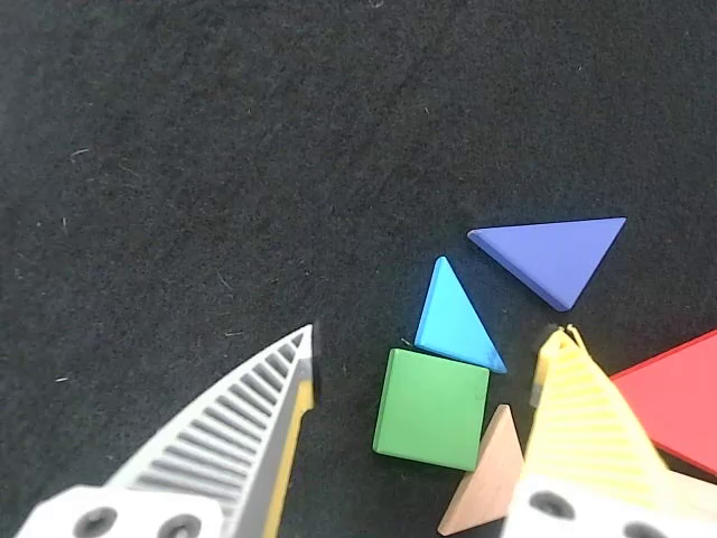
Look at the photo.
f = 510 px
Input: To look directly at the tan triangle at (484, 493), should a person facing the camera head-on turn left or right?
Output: left
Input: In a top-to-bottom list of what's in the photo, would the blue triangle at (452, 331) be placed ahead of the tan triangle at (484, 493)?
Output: yes
